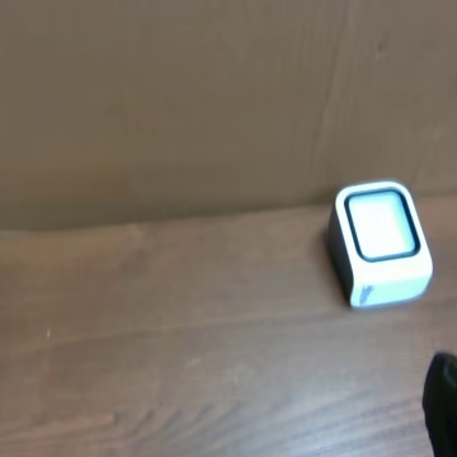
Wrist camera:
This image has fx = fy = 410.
Q: Let's figure out how wide the white box-shaped scanner at [377, 240] is.
(A) 4.1 inches
(B) 1.9 inches
(C) 0.4 inches
(D) 0.8 inches
A: A
Q: the depth at the white box-shaped scanner at [377, 240]?
(A) 36.6 inches
(B) 149.3 inches
(C) 74.0 inches
(D) 18.1 inches
A: D
